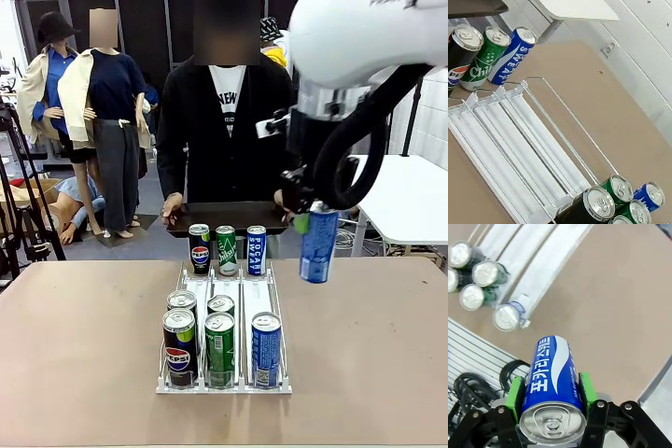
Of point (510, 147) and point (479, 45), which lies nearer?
point (479, 45)

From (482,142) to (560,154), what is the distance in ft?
0.601

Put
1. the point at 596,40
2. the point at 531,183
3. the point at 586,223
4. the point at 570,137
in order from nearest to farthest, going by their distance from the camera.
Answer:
the point at 586,223
the point at 531,183
the point at 570,137
the point at 596,40

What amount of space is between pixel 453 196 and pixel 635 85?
5.758ft

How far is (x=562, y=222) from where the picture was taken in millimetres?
517

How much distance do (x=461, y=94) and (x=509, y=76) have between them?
0.522 ft

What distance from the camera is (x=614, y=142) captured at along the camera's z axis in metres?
0.918

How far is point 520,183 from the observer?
0.625 metres

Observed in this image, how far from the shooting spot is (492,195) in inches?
22.70

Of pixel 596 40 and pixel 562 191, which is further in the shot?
pixel 596 40

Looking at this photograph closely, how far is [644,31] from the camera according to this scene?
2.040 m

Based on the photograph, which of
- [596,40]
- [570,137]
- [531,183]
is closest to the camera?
[531,183]

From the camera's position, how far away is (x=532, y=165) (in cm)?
67.2

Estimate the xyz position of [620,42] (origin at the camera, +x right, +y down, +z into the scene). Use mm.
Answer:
(360, -430, 2130)

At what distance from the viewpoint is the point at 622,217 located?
20.07 inches

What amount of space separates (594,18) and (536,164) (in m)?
0.929

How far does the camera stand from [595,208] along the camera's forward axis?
1.619 feet

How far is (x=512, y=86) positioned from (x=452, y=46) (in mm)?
244

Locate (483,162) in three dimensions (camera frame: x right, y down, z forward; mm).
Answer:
(-132, 85, 604)

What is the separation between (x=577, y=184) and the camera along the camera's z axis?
2.356 feet

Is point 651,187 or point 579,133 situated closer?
point 651,187

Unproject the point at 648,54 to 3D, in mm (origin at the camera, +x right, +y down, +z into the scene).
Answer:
(519, -346, 2060)

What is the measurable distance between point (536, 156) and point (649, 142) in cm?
47.6
